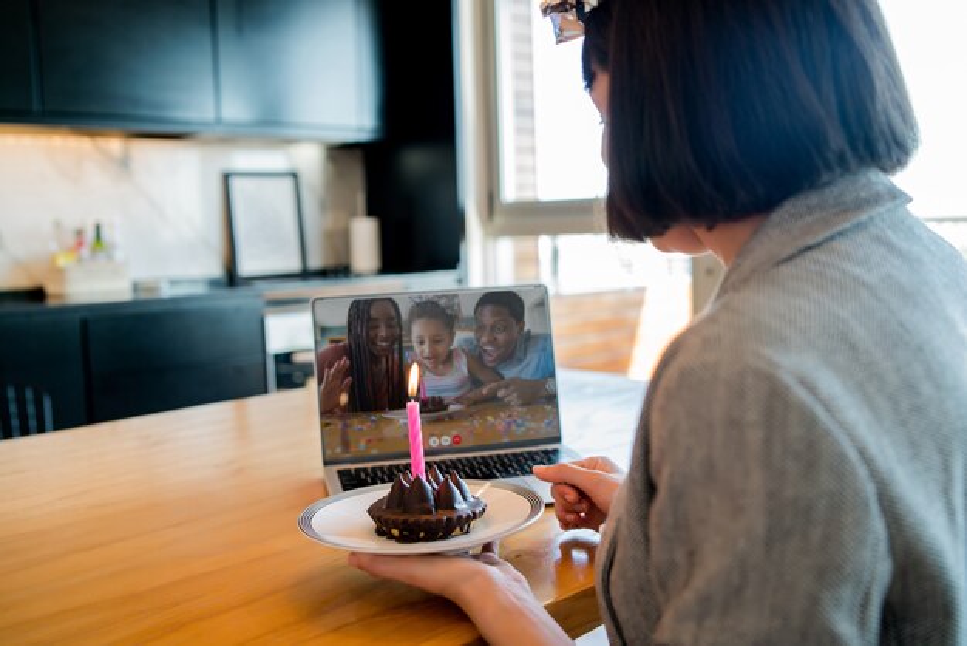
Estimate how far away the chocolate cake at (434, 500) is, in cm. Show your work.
Edge pixels: (371, 519), (479, 496)
Real size ≈ 11.3 cm
Size in pixels = sqrt((479 - 371)^2 + (519 - 496)^2) = 110 px
Focal length ≈ 920 px
Distance from the camera = focal length * real size / size in pixels = 920 * 11.3 / 110 = 94.5 cm
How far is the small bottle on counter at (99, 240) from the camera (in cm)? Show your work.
Edge pixels: (99, 222), (99, 258)
Real size ≈ 14.0 cm
Size in pixels = 258 - 222 = 36 px
Distance from the camera = focal length * real size / size in pixels = 920 * 14.0 / 36 = 357.8 cm
